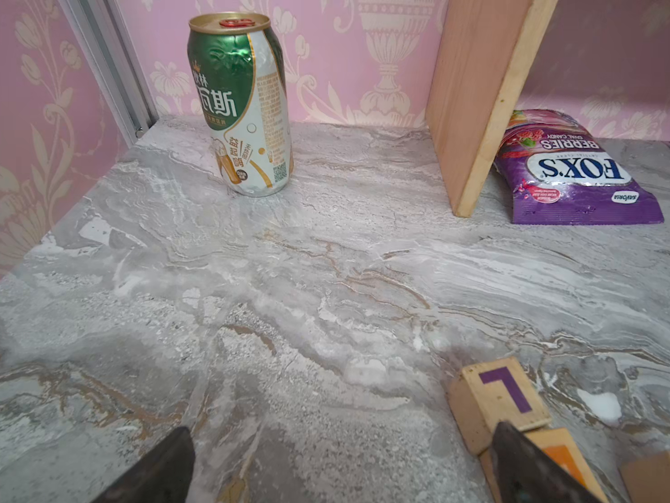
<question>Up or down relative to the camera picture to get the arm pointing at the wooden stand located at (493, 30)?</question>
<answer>Up.</answer>
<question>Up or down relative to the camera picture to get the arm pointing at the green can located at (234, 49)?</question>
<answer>Up.</answer>
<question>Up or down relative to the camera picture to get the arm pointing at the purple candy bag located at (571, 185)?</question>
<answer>Up.</answer>
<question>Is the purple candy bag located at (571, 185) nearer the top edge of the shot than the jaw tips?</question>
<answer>Yes.</answer>
